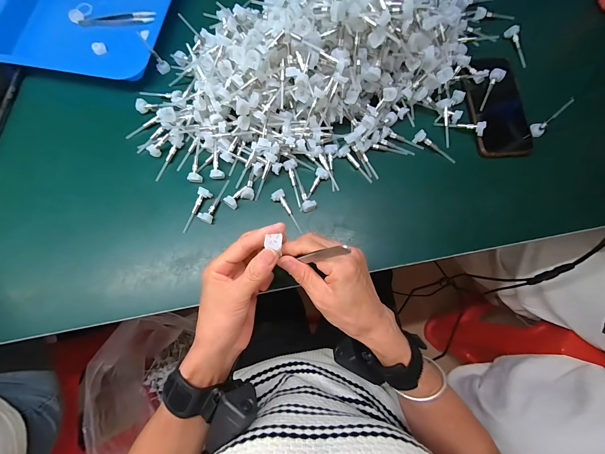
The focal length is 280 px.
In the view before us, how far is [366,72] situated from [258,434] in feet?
1.39

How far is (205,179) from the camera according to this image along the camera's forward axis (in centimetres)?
38.8

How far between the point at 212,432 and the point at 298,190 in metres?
0.28

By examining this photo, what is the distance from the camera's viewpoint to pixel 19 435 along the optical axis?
0.43 metres

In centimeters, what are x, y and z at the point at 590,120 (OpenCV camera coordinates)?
(43.7, -16.1, 41.9)

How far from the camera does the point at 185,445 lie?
27.7 centimetres

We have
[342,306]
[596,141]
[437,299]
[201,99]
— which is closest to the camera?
[342,306]

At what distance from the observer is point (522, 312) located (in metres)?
0.69

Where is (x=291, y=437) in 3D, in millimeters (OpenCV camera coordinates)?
(-10, 189, 249)

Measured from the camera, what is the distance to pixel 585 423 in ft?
1.56

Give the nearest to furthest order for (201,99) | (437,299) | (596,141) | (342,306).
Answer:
(342,306) < (201,99) < (596,141) < (437,299)

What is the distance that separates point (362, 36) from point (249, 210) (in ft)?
0.86

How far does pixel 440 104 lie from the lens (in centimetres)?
39.6

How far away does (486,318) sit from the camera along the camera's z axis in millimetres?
833

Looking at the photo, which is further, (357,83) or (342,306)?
(357,83)

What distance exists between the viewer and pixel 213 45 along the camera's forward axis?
14.61 inches

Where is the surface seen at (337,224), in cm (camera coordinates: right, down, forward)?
(4.7, -0.3, 37.2)

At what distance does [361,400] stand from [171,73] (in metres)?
0.55

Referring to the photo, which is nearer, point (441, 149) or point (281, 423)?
point (281, 423)

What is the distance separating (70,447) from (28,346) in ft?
0.72

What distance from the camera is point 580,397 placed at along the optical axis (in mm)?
497

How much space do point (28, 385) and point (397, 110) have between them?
77.0 cm
